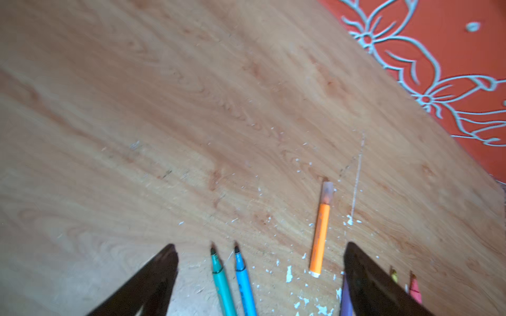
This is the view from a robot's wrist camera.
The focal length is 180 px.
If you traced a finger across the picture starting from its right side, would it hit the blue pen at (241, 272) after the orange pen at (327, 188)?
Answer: Yes
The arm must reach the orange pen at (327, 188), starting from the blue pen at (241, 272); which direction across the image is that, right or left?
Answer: Right
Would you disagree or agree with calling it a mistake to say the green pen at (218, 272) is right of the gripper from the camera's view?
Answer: Agree
